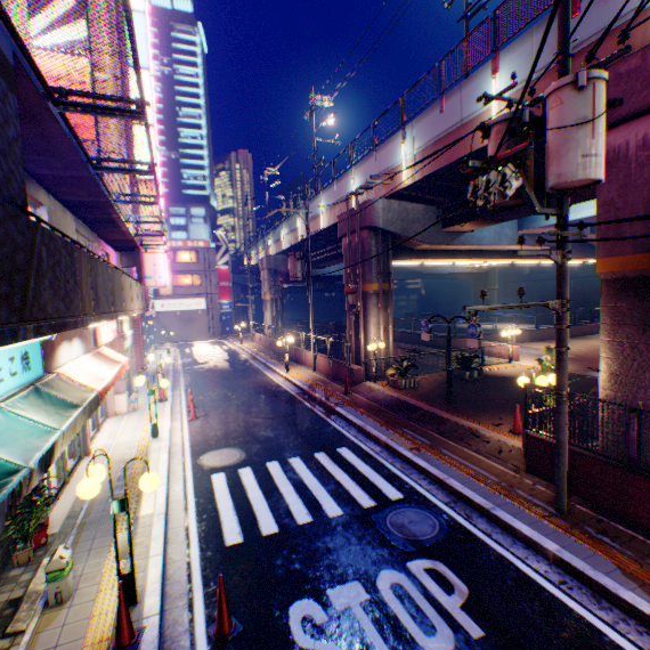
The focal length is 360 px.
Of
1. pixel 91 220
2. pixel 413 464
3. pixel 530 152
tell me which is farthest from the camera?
pixel 91 220

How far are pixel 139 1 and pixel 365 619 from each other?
107 ft

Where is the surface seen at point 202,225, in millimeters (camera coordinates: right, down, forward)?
(-24793, -20154, 73276)

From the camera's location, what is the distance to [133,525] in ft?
24.2

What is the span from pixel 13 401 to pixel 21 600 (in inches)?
126

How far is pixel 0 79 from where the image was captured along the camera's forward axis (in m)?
3.51

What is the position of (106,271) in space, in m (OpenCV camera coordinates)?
(-4.59, -1.11, 7.57)

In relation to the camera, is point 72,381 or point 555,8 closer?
point 555,8

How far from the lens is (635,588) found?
5.45 meters

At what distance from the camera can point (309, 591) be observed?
5829 millimetres

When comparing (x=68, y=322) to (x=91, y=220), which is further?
(x=91, y=220)

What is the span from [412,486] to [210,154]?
3108 inches

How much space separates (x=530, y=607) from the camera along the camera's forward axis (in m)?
5.43

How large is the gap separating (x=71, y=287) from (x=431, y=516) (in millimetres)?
7822

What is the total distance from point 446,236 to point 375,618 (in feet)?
59.1

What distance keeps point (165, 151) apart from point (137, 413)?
7028 centimetres

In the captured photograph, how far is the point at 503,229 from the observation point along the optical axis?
2129cm

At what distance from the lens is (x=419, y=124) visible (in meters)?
15.4

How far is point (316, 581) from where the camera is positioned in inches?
238

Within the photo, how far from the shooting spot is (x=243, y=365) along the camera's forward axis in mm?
26837

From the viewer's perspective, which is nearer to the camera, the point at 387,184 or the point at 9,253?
the point at 9,253

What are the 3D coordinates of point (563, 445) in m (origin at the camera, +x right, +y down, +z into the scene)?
(4.66, 2.35, 7.22)

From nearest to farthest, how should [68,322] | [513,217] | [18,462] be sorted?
[18,462] < [68,322] < [513,217]
